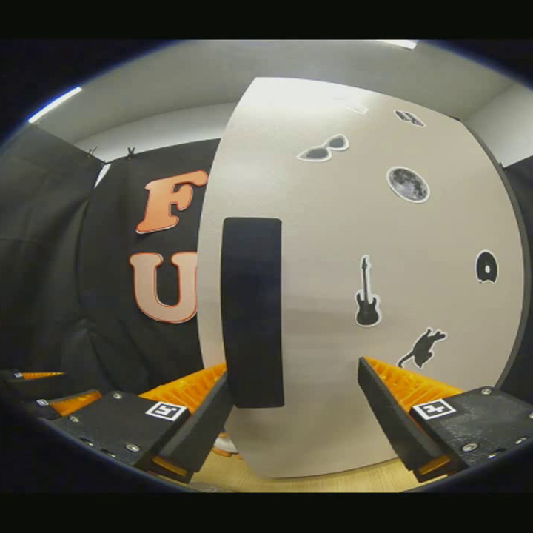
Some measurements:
**Across, is the black handle at (252, 311) bigger than 20 mm?**
Yep

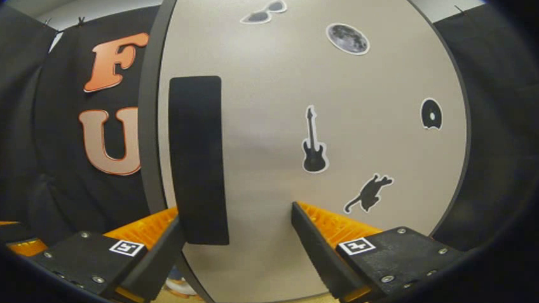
**Across, is the black door handle at (195, 159) bigger than 60 mm?**
Nope

